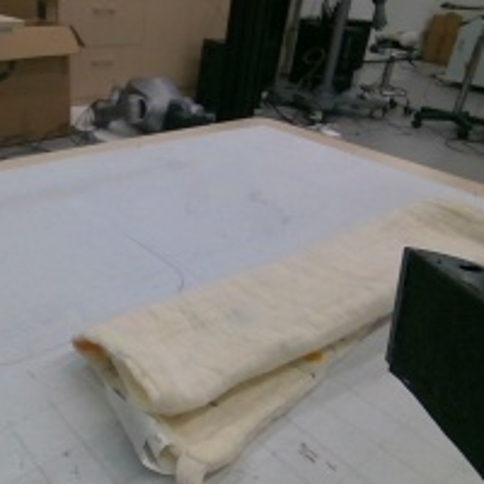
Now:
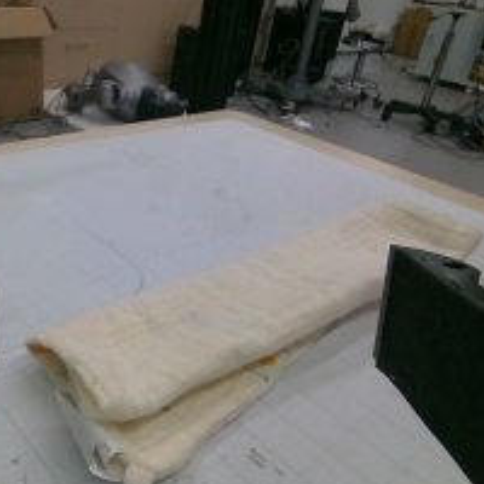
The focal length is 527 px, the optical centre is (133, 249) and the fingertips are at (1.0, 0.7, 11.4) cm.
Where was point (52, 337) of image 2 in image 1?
[99, 333]
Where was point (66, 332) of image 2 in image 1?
[113, 329]
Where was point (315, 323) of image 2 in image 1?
[362, 319]
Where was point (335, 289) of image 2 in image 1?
[380, 285]
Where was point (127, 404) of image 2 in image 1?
[177, 397]
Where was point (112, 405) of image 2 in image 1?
[162, 397]
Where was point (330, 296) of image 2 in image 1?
[375, 292]
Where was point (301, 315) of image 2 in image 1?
[347, 311]
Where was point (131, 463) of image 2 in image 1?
[183, 455]
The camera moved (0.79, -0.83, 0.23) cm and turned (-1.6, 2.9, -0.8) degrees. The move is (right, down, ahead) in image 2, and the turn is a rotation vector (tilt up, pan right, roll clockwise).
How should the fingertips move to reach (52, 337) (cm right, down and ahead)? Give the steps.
In image 1: (99, 333)
Lens distortion: small
Corrected for the turn = (99, 333) rotated by (1.6, -2.9, 0.8) degrees = (71, 318)
Parallax in x = 71 - 52 = 19 px
Pixels from centre = 71 - 133 = -62 px
Depth = (focal length * move right - pixels from centre * move ahead) / parallax = (527 * 0.79 - (-62) * 0.23) / 19 = (416.33 - (-14.26)) / 19 = 430.59 / 19 = 22.7 cm
Right of the camera = (x - centre x) * depth / focal length = (52 - 133) * 22.7 / 527 = -3.5 cm
Down from the camera = (y - centre y) * depth / focal length = (337 - 249) * 22.7 / 527 = 3.8 cm
Offset = (right, down, depth) - fingertips = (-3.5, 3.8, 22.7) - (1.0, 0.7, 11.4) = (-4.5, 3.1, 11.3) cm
Between the fingers? no
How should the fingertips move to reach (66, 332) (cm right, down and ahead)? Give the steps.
In image 1: (113, 329)
Lens distortion: small
Corrected for the turn = (113, 329) rotated by (1.6, -2.9, 0.8) degrees = (85, 314)
Parallax in x = 85 - 66 = 19 px
Pixels from centre = 85 - 133 = -48 px
Depth = (focal length * move right - pixels from centre * move ahead) / parallax = (527 * 0.79 - (-48) * 0.23) / 19 = (416.33 - (-11.04)) / 19 = 427.37 / 19 = 22.5 cm
Right of the camera = (x - centre x) * depth / focal length = (66 - 133) * 22.5 / 527 = -2.9 cm
Down from the camera = (y - centre y) * depth / focal length = (332 - 249) * 22.5 / 527 = 3.5 cm
Offset = (right, down, depth) - fingertips = (-2.9, 3.5, 22.5) - (1.0, 0.7, 11.4) = (-3.9, 2.8, 11.1) cm
Between the fingers? no
